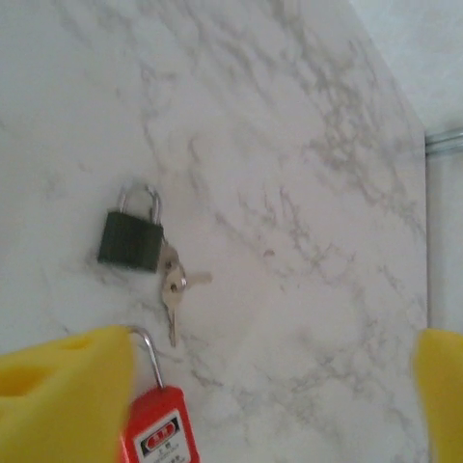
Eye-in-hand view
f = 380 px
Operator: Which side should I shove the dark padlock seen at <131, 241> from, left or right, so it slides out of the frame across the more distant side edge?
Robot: left
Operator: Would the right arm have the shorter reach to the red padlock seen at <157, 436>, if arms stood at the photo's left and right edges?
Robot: no
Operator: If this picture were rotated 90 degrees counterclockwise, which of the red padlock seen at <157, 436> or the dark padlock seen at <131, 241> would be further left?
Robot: the dark padlock
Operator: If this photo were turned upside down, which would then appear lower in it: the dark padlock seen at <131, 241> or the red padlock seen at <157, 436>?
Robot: the dark padlock
